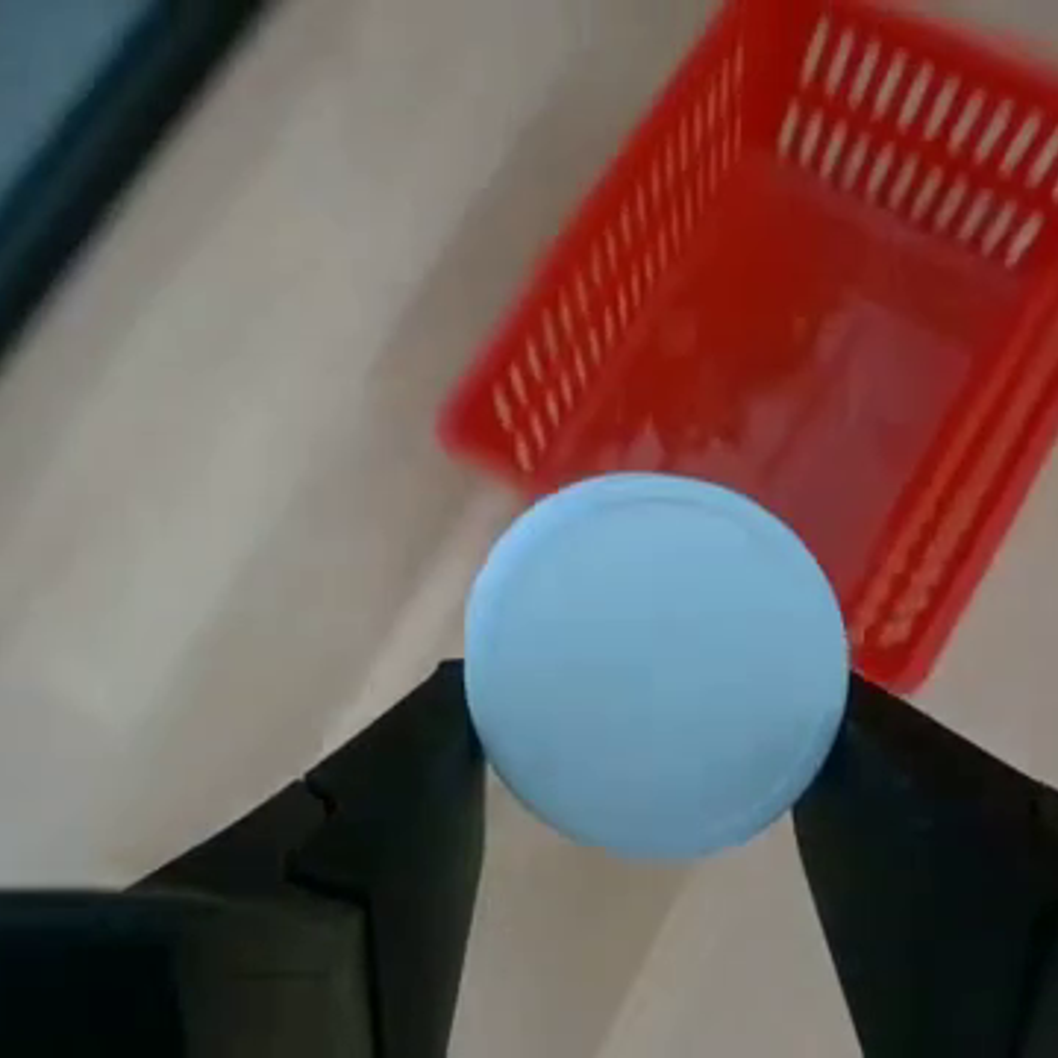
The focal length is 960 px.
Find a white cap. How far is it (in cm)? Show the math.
Pixel: (659, 656)
Opposite edges: (465, 665), (847, 665)
Size in pixels = 847 - 465 = 382 px
Physical size: about 3.4 cm
Distance from the camera = focal length * physical size / size in pixels = 960 * 3.4 / 382 = 8.5 cm
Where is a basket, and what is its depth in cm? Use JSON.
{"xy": [809, 324], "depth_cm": 26.5}
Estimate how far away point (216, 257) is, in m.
0.283
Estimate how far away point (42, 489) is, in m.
0.265
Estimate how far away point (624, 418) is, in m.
0.259
